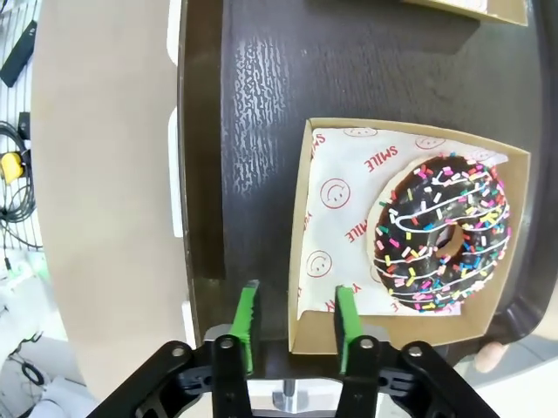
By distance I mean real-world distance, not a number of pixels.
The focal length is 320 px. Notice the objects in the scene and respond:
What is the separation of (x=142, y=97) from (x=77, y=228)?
0.723 ft

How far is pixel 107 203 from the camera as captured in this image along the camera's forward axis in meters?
0.405

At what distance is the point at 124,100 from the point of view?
0.370m

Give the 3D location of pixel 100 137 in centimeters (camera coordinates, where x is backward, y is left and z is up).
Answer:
(-38.1, 24.8, 11.1)

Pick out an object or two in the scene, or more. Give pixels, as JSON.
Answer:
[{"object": "cardboard tray", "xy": [301, 235]}, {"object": "dark tray", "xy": [366, 77]}, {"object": "sprinkled chocolate donut", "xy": [445, 233]}]

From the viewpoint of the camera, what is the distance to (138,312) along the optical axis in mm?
452

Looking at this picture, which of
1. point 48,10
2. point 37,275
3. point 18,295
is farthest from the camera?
point 37,275

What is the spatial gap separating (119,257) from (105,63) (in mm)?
283

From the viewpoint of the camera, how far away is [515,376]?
0.568 meters

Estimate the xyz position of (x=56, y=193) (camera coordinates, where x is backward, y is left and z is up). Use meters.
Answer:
(-0.398, 0.341, 0.035)

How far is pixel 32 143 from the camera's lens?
0.375 m

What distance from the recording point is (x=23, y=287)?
51.5 cm

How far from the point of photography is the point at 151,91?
1.213ft

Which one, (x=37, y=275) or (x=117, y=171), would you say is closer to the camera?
(x=117, y=171)

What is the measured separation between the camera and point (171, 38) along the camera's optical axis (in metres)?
0.332

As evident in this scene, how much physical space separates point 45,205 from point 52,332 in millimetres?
422

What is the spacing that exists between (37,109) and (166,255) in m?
0.311

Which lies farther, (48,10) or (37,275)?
(37,275)
